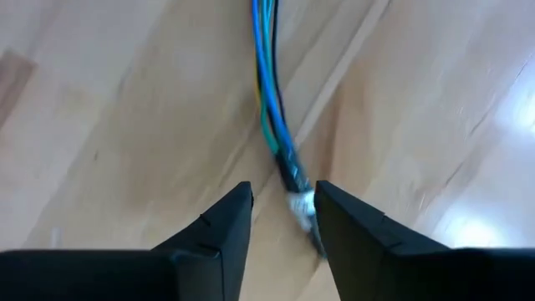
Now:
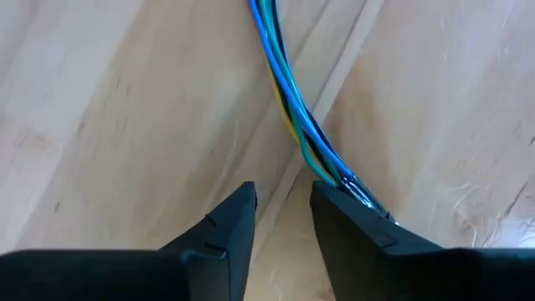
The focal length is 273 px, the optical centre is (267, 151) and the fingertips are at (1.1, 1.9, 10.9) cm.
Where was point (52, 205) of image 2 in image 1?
[91, 155]
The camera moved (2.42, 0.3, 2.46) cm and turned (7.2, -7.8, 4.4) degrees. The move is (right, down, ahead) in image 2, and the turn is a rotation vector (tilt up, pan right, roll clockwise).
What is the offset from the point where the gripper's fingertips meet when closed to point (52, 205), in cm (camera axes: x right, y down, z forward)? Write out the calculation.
Same point in image 1: (91, 155)
Lens distortion: small
Corrected for the turn = (91, 155) rotated by (-7.2, 7.8, -4.4) degrees = (140, 199)
Disparity in x = 140 - 52 = 88 px
Pixels from centre = 140 - 267 = -127 px
Depth = (focal length * move right - pixels from centre * move ahead) / disparity = (273 * 2.42 - (-127) * 2.46) / 88 = (660.66 - (-312.42)) / 88 = 973.08 / 88 = 11.1 cm
Right of the camera ~ -8.9 cm
Down from the camera ~ 2.2 cm
Offset = (right, down, depth) - fingertips = (-8.9, 2.2, 11.1) - (1.1, 1.9, 10.9) = (-10.0, 0.3, 0.2) cm
Between the fingers? no
